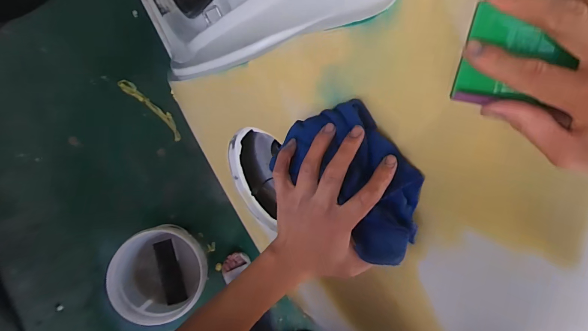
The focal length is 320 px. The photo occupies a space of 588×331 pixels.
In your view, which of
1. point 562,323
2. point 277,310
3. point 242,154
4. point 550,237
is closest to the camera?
point 550,237

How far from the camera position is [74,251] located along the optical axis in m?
1.235

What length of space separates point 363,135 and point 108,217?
66.98 inches

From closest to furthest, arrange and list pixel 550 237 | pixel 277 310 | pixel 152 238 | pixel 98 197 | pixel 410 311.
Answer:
1. pixel 550 237
2. pixel 410 311
3. pixel 152 238
4. pixel 277 310
5. pixel 98 197

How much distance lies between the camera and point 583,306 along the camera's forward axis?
30.8 cm

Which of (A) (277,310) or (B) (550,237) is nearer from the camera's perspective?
(B) (550,237)

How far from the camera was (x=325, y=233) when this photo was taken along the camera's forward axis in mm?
334

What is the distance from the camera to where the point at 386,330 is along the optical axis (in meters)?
0.446

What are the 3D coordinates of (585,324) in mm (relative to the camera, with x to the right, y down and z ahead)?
(289, 158, 316)

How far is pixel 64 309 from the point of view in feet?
4.003

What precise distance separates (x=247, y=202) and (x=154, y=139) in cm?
119.5

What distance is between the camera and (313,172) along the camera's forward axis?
0.329 metres

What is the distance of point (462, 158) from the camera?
306 millimetres

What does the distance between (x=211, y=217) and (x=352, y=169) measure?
3.700ft

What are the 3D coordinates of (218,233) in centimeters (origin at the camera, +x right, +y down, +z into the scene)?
(-31.6, 28.4, 133.9)

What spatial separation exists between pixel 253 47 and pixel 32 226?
1386mm

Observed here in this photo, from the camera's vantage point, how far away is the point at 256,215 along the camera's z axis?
0.571m

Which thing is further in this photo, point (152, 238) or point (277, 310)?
point (277, 310)

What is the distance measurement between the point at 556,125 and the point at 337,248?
0.705ft

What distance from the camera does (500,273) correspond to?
0.332 meters

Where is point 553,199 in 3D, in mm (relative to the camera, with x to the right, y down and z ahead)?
(226, 29, 277)

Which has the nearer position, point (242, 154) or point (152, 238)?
point (242, 154)

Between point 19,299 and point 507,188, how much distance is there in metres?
1.526
